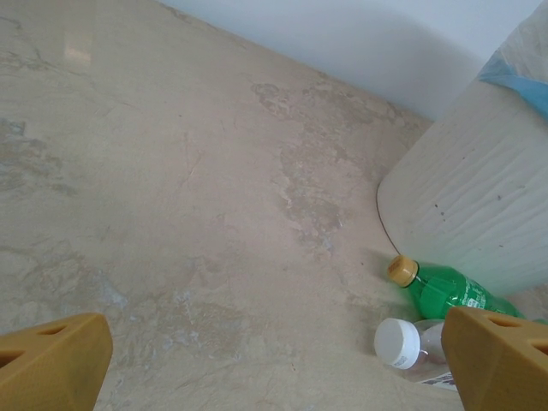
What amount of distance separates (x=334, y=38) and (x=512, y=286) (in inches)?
19.23

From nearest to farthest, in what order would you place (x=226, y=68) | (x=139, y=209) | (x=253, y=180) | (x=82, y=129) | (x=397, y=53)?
(x=139, y=209) < (x=82, y=129) < (x=253, y=180) < (x=226, y=68) < (x=397, y=53)

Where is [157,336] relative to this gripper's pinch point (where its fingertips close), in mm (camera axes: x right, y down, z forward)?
(-83, 63, 149)

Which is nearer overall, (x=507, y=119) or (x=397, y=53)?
(x=507, y=119)

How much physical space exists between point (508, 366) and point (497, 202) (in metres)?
0.302

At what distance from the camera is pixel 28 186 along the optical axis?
26.6 cm

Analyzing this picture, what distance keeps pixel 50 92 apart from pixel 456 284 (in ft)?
1.494

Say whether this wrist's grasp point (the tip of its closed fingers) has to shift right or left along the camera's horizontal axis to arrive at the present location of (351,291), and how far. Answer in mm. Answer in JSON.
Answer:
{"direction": "right", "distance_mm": 84}

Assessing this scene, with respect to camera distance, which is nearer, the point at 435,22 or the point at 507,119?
the point at 507,119

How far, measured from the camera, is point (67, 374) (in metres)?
0.077

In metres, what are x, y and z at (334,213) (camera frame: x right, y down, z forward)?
(0.078, 0.013, 0.411)

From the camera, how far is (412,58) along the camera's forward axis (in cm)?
64.5

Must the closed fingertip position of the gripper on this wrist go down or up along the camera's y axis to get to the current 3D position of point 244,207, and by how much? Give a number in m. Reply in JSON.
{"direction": "up", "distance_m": 0.030}

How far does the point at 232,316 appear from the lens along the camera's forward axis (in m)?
0.277

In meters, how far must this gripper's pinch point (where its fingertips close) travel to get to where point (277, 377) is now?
0.199

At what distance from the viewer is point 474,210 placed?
0.335 metres

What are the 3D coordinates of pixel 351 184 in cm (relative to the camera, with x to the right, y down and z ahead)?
(11.2, -2.6, 46.3)

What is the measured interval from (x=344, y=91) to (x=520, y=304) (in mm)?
451

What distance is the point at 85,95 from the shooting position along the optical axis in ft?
1.143

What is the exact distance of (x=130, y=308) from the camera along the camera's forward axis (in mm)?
246

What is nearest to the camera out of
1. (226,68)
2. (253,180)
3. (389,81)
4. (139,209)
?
(139,209)

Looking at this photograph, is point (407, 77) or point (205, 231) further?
point (407, 77)

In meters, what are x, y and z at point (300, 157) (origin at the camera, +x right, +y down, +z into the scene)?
(0.040, -0.062, 0.450)

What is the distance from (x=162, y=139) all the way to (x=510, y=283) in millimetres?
414

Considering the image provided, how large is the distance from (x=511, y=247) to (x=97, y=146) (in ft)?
1.367

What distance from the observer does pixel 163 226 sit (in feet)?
0.977

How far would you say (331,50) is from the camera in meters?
0.628
